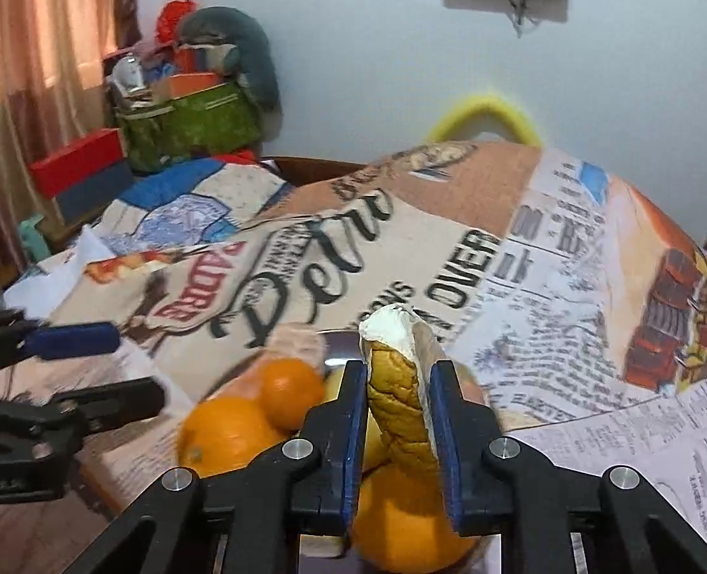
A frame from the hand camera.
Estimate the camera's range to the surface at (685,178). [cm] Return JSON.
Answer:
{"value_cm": 96.4}
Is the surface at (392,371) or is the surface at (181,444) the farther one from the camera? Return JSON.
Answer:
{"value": "surface at (181,444)"}
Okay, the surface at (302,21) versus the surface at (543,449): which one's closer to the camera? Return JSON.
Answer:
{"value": "surface at (543,449)"}
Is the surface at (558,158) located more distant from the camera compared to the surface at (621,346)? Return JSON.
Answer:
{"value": true}
